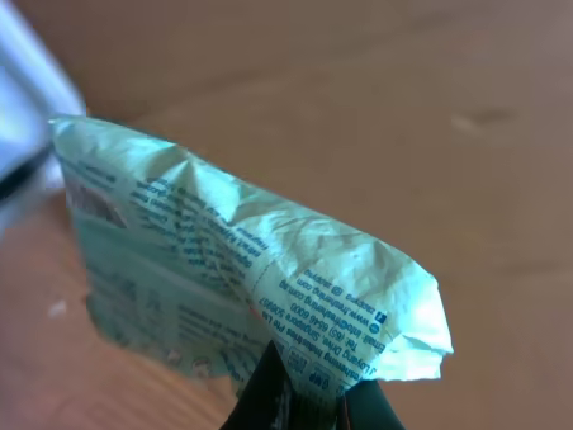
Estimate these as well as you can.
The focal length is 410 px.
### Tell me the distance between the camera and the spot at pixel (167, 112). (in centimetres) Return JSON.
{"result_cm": 20.5}

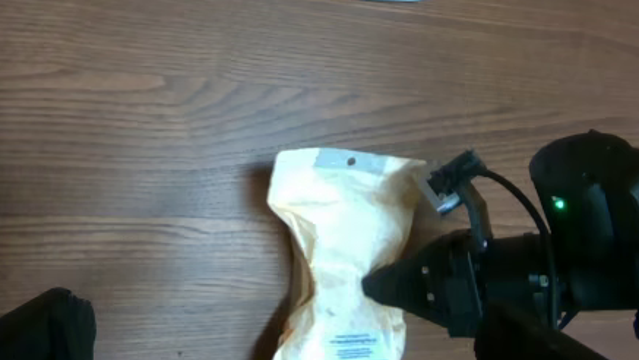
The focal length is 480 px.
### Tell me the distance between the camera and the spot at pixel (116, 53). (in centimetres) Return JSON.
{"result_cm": 39.0}

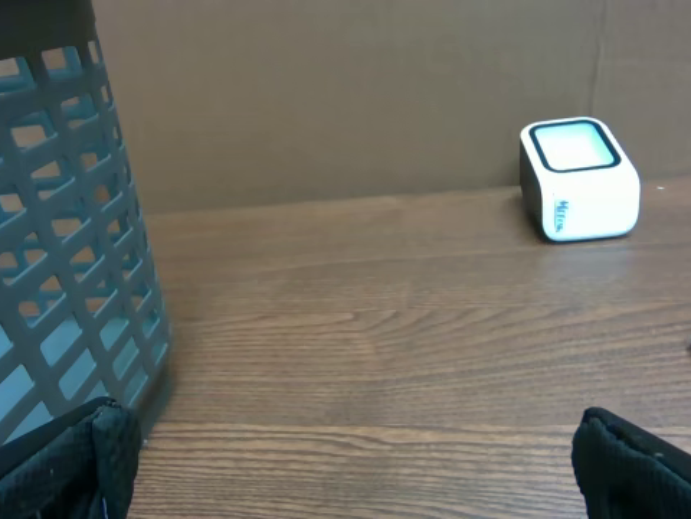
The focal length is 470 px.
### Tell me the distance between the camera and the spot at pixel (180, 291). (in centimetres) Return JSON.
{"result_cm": 48.7}

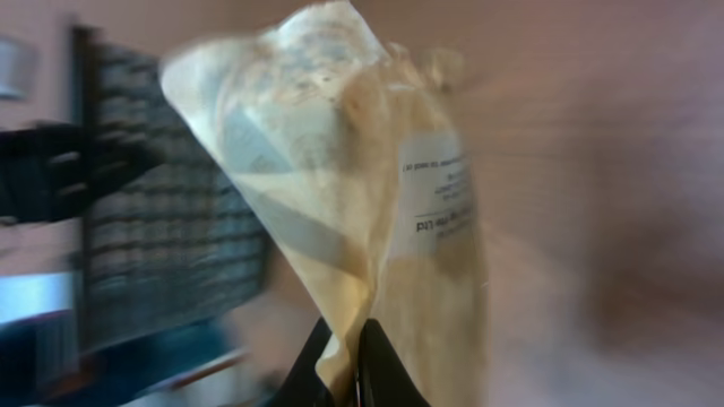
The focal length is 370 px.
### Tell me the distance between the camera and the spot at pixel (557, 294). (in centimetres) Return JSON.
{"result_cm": 25.2}

